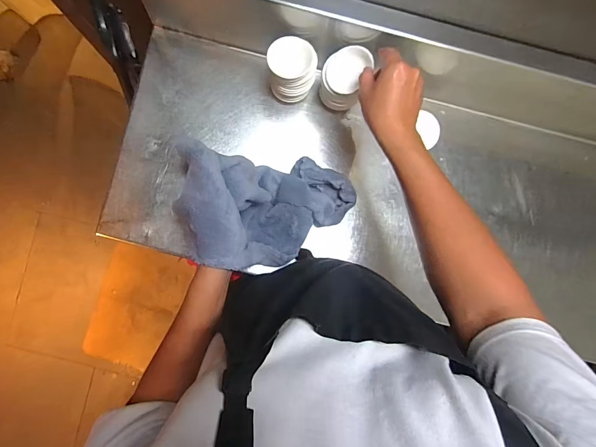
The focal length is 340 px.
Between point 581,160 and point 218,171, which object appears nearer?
point 218,171

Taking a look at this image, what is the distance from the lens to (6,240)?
4.686ft

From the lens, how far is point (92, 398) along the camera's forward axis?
4.823 feet

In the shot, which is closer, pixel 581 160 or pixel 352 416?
pixel 352 416

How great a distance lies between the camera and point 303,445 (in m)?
0.229

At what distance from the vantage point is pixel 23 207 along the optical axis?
56.17 inches

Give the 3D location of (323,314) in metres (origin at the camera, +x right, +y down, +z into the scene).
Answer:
(0.024, 0.092, 0.351)

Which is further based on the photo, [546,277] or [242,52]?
[546,277]

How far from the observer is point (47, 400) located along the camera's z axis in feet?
5.137

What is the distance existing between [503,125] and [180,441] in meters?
0.727

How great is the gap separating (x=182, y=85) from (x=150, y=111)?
0.256 ft

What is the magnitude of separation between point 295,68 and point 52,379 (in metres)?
1.905

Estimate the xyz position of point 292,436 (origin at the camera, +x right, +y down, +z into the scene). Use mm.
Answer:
(-5, 145, 234)

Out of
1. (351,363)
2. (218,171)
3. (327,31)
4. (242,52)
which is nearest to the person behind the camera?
(351,363)

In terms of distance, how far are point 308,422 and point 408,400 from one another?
77mm

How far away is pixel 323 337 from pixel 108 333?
1476mm

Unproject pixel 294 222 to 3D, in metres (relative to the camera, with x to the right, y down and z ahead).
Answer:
(-0.009, -0.002, 0.595)

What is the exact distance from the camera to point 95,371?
4.859 ft

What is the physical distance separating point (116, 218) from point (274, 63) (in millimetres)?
381

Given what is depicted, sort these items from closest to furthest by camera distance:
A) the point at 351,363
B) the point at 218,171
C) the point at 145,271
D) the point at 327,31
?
the point at 351,363 < the point at 218,171 < the point at 327,31 < the point at 145,271

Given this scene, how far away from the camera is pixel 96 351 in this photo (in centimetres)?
144.7

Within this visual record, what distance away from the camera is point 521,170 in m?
0.703

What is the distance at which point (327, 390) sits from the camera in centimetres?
27.7
